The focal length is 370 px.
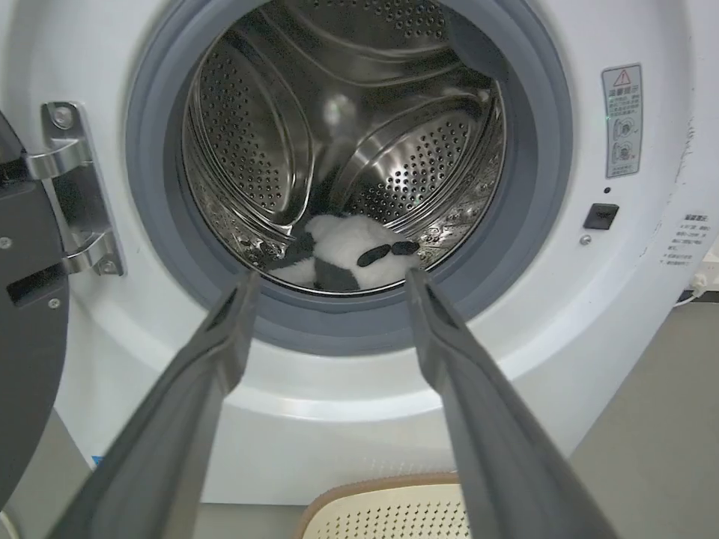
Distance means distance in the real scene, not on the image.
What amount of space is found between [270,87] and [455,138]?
326mm

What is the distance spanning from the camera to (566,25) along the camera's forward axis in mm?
228

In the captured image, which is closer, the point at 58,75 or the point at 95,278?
the point at 58,75

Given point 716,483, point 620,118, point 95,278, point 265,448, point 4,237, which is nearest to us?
point 4,237

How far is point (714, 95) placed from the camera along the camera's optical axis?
236 mm

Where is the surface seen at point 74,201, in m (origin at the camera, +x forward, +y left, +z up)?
(0.264, 0.222, 0.052)

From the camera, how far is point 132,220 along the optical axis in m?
0.282

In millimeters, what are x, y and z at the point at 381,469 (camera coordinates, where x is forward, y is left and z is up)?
(457, -25, -249)

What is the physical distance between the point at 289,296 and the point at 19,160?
0.265m

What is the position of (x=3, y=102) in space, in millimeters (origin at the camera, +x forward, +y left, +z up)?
(211, 232, 109)

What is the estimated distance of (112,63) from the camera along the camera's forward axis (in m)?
0.221

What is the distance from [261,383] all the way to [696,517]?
719 millimetres

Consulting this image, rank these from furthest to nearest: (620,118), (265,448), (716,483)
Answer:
1. (716,483)
2. (265,448)
3. (620,118)

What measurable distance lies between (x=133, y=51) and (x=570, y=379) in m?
0.469

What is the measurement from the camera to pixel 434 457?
447mm

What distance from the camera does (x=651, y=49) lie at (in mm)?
233

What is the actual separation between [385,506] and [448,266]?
301mm

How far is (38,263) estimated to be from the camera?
0.231m

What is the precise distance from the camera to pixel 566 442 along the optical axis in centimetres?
44.6

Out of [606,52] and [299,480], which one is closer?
[606,52]

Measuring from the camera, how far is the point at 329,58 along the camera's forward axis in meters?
0.555

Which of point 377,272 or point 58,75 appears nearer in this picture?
point 58,75

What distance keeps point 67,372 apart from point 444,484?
432 millimetres
